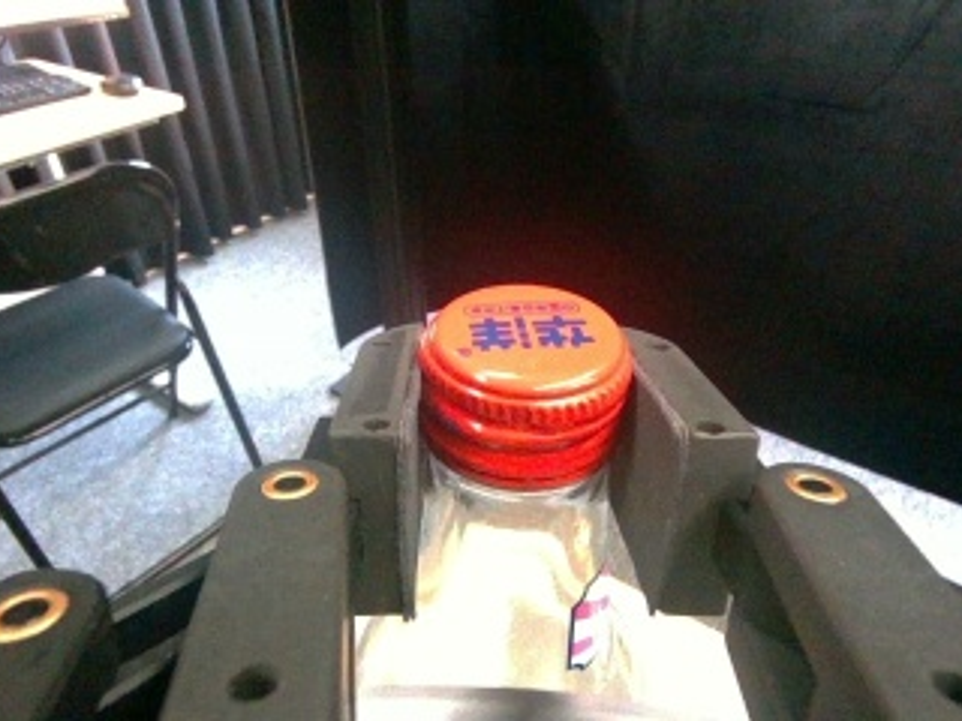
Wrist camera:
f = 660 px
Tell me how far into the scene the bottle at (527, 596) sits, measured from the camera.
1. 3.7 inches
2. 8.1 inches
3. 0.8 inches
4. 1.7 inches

1

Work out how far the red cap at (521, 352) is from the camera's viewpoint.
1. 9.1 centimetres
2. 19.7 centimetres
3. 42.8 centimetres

1

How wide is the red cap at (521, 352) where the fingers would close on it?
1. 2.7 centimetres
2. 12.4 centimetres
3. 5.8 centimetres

1

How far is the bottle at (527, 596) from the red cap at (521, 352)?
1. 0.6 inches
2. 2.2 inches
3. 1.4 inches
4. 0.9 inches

3

